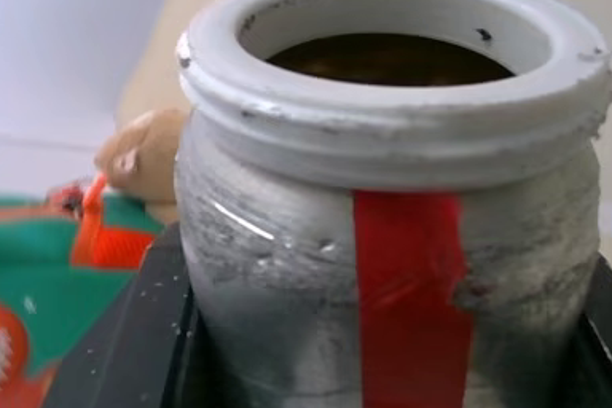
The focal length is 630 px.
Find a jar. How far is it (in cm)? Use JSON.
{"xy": [389, 201], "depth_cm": 5.4}
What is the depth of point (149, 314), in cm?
6.7
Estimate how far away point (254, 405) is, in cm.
6.8
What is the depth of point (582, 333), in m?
0.067
